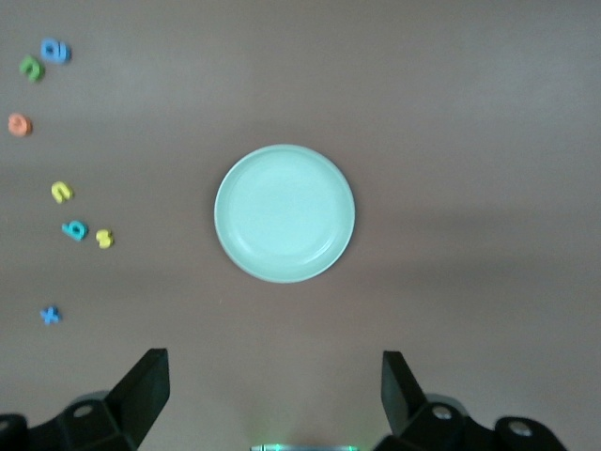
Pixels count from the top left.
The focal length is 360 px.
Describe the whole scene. A round, pale turquoise plate sits near the middle of a plain grey-brown surface. Several small, colourful letter- or symbol-shaped pieces are scattered along the left side. Two black gripper fingers reach in from the bottom corners, with a shiny greenish strip between them at the bottom edge.
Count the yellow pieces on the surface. Two
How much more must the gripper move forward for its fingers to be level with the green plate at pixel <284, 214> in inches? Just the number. 14.9
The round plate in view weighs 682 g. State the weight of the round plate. 682 g
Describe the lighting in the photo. Dim and fairly even, with soft shadows
